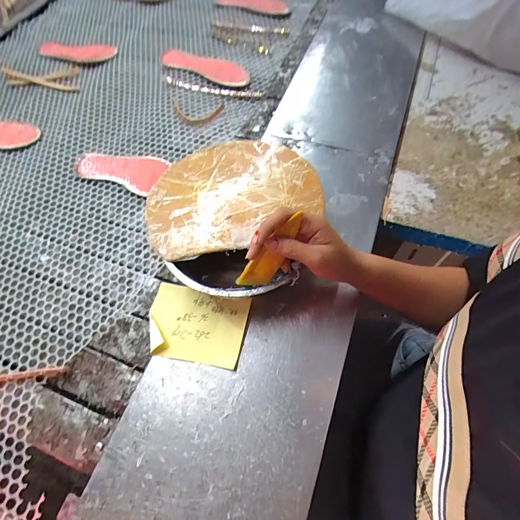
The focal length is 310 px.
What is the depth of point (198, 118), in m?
0.645
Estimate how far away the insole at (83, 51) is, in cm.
81.9
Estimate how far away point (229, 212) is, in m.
0.423
